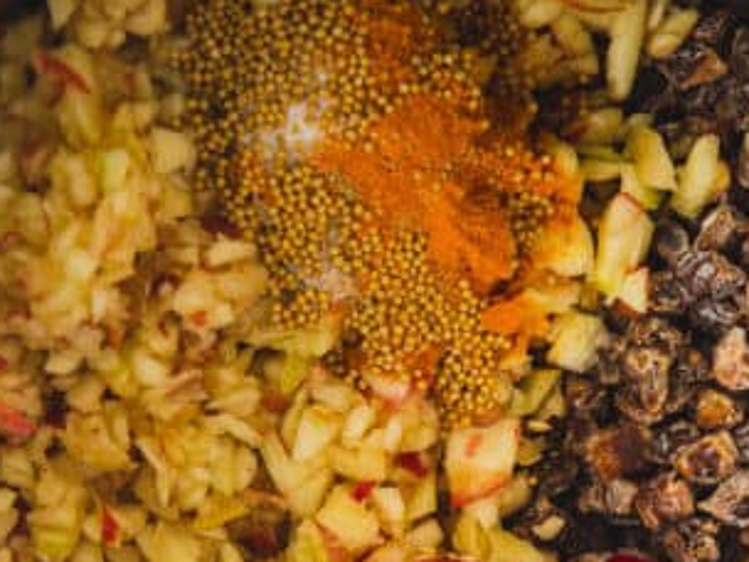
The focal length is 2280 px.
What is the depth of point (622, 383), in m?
0.41
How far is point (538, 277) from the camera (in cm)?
40.7
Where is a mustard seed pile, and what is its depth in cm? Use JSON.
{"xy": [375, 161], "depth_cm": 39.4}
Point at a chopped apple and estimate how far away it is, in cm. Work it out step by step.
Position in the image: (619, 242)
Edges: (604, 297), (634, 198)
Span in the image = sqrt((634 - 604)^2 + (297 - 198)^2) = 103 px
Physical span: about 1.8 cm
Depth = focal length * physical span / span in the image = 2280 * 1.8 / 103 = 39.8 cm
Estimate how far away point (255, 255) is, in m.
0.40
